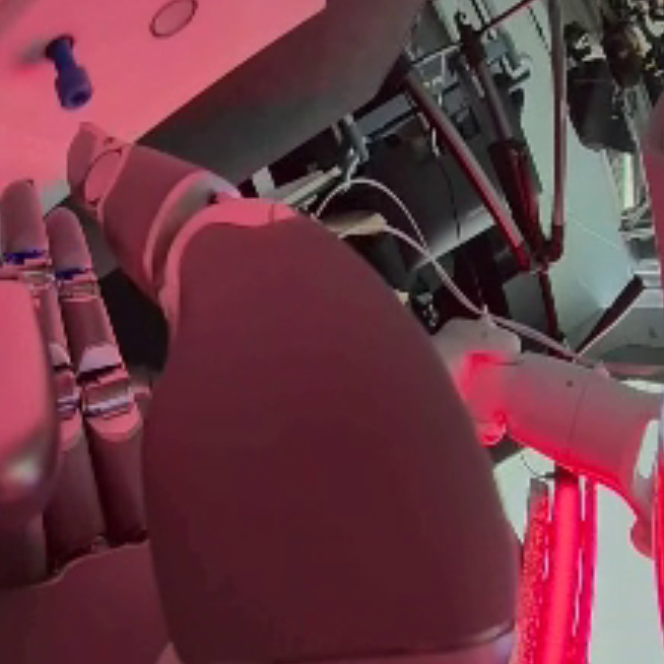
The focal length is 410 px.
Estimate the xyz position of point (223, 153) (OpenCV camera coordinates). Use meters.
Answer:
(-0.112, -0.157, 0.420)

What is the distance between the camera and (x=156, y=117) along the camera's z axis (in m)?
0.225

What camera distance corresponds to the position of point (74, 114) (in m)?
0.154

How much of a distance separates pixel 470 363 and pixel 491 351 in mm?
29

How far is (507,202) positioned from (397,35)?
437mm

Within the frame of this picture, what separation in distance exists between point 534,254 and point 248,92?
1.961 feet

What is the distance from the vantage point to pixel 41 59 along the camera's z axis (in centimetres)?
10.5

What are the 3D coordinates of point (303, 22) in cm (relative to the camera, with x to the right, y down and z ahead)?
(-0.9, -16.3, 24.6)

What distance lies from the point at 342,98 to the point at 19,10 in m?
0.484

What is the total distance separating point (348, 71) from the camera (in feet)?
1.388

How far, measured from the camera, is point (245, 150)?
0.464 m

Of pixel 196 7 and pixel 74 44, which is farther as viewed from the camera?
pixel 196 7

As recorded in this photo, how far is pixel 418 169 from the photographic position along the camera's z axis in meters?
1.589

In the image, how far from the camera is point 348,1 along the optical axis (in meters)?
0.258

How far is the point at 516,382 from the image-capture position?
487 millimetres

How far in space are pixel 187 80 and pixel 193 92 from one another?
2.6 cm

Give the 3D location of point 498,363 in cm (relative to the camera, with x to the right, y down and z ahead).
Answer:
(20.4, 3.2, 50.1)

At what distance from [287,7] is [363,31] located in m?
0.151

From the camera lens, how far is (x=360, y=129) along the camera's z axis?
54.52 inches
